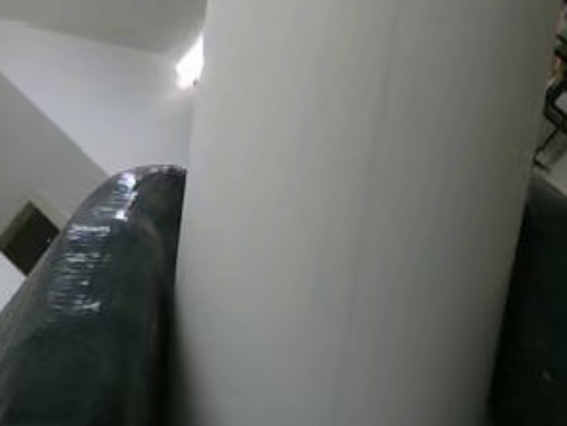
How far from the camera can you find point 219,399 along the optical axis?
0.070 metres

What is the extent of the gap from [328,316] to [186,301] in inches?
0.51

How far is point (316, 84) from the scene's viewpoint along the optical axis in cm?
6.3

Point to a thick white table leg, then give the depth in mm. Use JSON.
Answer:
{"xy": [374, 41], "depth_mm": 61}

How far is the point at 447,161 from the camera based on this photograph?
0.064m

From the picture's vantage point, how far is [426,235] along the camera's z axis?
2.56 inches

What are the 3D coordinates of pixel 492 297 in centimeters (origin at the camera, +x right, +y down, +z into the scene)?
(1.8, 0.7, 7.0)

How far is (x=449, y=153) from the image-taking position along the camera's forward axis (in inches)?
2.51

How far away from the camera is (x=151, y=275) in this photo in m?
0.069

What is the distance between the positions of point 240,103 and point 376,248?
0.016 meters

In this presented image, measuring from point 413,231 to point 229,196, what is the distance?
0.050ft

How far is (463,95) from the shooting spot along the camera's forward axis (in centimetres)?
6.3

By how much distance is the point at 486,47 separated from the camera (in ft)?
0.207

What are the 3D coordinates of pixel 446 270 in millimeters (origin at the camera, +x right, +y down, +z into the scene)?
(13, 4, 66)

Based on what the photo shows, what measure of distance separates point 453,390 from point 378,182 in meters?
0.020
